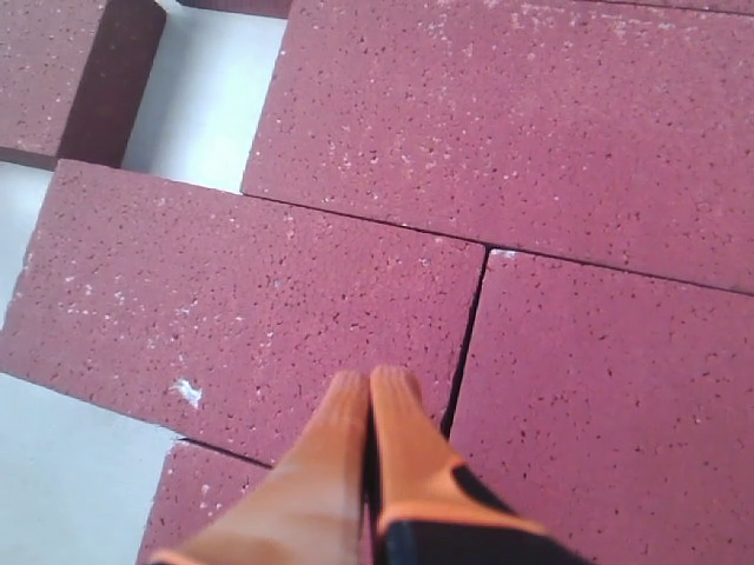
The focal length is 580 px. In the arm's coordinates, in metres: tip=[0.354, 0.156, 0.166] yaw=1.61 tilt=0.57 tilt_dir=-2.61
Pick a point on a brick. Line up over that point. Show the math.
Brick: pixel (603, 417)
Spot straight below the gripper: (458, 373)
Error right in the picture ~ 0.058 m
Error up in the picture ~ -0.015 m
Picture right, in the arm's axes = (cos(yaw), sin(yaw)) = (cos(1.61), sin(1.61)) = (-0.039, 0.999)
Picture up, in the arm's axes = (-sin(yaw), cos(yaw)) = (-0.999, -0.039)
Move = error right * picture right + error up * picture up = 0.058 * (-0.039, 0.999) + (-0.015) * (-0.999, -0.039) = (0.013, 0.059) m
Target = tip + move = (0.354, 0.156) + (0.013, 0.059) = (0.367, 0.215) m
Distance to move = sqrt(0.013**2 + 0.059**2) = 0.060 m
Lined up before moving (within 0.02 m)? 0.060 >= 0.02, so no
